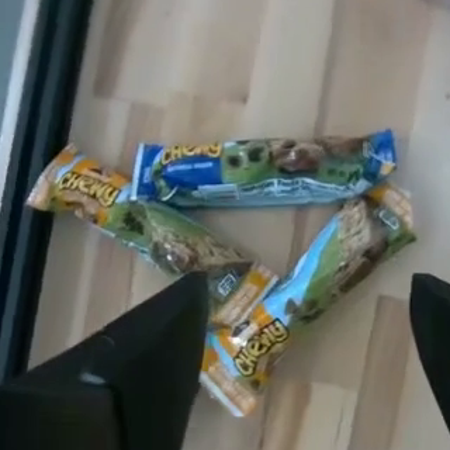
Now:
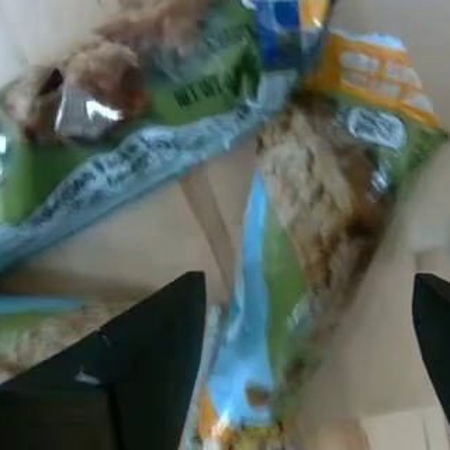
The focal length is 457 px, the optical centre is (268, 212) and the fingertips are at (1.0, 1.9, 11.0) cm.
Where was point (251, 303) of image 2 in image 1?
[308, 261]
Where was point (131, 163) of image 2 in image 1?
[291, 188]
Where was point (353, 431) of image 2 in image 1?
[303, 389]
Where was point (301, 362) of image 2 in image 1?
[315, 304]
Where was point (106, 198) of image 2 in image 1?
[270, 197]
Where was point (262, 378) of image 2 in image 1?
[296, 299]
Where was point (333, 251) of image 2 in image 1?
[354, 257]
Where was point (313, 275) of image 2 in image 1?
[342, 262]
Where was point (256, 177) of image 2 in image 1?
[335, 218]
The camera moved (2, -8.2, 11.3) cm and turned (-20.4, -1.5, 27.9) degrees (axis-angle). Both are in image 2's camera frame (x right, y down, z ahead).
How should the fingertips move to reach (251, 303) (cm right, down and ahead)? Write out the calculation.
Same point in image 1: (308, 261)
Lens distortion: small
Without the rotation = (308, 261) rotated by (20.4, 1.5, -27.9) degrees = (300, 73)
Parallax in y = 73 − 303 = -230 px
Pixels from centre = 73 − 212 = -139 px
Depth = (focal length × move down − pixels from centre × move ahead) / parallax = (457 × (-8.2) − (-139) × 11.3) / (-230) = (-3747.4 − (-1570.7)) / (-230) = -2176.7 / (-230) = 9.5 cm
Right of the camera = (x − centre x) × depth / focal length = (251 − 268) × 9.5 / 457 = -0.4 cm
Down from the camera = (y − centre y) × depth / focal length = (303 − 212) × 9.5 / 457 = 1.9 cm
Offset = (right, down, depth) − fingertips = (-0.4, 1.9, 9.5) − (1.0, 1.9, 11.0) = (-1.4, 0.0, -1.5) cm
Would the fingertips close on that exact spot? yes
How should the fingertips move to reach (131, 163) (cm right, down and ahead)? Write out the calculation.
Same point in image 1: (291, 188)
Lens distortion: small
Without the rotation = (291, 188) rotated by (20.4, 1.5, -27.9) degrees = (248, 9)
Parallax in y = 9 − 163 = -154 px
Pixels from centre = 9 − 212 = -203 px
Depth = (focal length × move down − pixels from centre × move ahead) / parallax = (457 × (-8.2) − (-203) × 11.3) / (-154) = (-3747.4 − (-2293.9)) / (-154) = -1453.5 / (-154) = 9.4 cm
Right of the camera = (x − centre x) × depth / focal length = (131 − 268) × 9.4 / 457 = -2.8 cm
Down from the camera = (y − centre y) × depth / focal length = (163 − 212) × 9.4 / 457 = -1.0 cm
Offset = (right, down, depth) − fingertips = (-2.8, -1.0, 9.4) − (1.0, 1.9, 11.0) = (-3.8, -2.9, -1.6) cm
Would the fingertips close on that exact spot? no
